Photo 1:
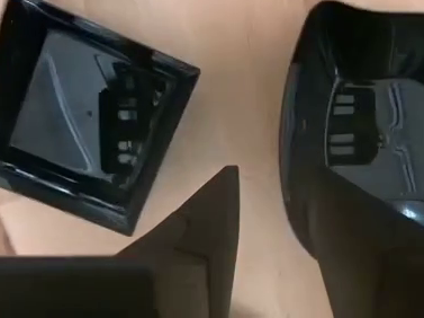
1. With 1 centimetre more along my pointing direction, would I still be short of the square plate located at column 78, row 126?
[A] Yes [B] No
[A] Yes
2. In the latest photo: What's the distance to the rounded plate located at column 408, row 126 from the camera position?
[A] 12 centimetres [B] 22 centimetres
[A] 12 centimetres
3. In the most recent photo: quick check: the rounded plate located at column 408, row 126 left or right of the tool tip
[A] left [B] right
[B] right
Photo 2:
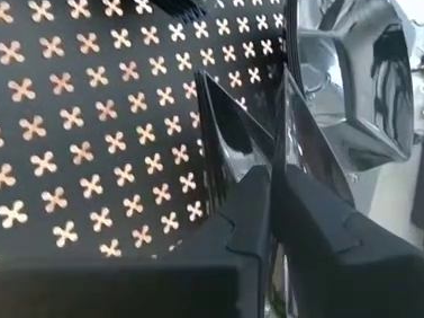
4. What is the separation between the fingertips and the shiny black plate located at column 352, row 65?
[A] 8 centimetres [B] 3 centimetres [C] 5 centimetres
[A] 8 centimetres
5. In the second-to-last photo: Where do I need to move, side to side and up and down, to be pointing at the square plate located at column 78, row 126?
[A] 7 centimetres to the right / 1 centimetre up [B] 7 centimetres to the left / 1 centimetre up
[B] 7 centimetres to the left / 1 centimetre up
